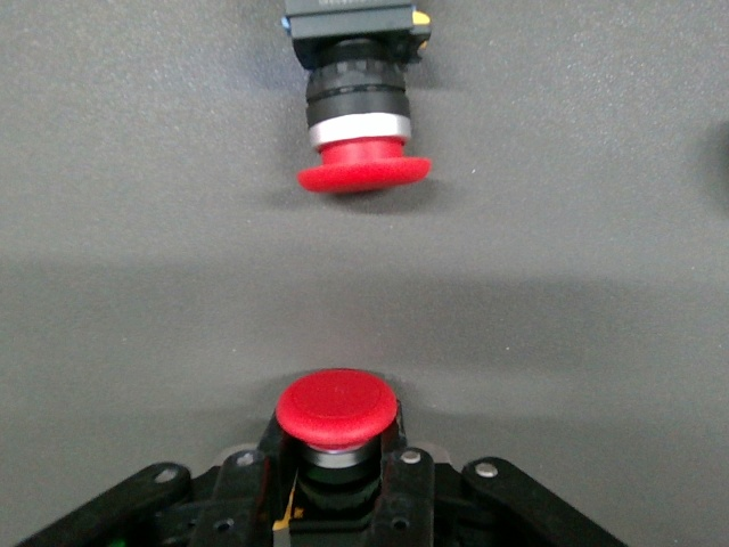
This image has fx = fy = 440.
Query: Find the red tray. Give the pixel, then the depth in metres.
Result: This photo doesn't show any red tray.
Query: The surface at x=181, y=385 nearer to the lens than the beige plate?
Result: I can't find the beige plate in this picture.
Query: Find the held red button. Give the pixel, then the depth in metres.
Result: x=336, y=408, 0.14 m
